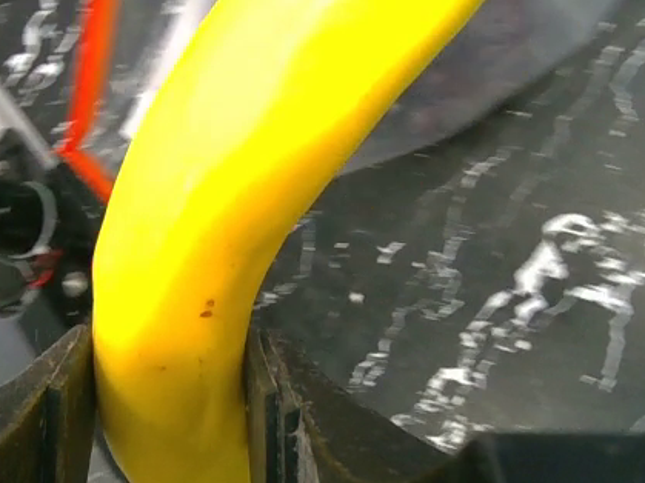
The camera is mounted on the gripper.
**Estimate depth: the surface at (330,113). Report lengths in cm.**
10

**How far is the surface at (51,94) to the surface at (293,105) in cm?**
53

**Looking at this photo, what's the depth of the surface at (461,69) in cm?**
41

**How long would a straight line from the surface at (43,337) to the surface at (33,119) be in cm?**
20

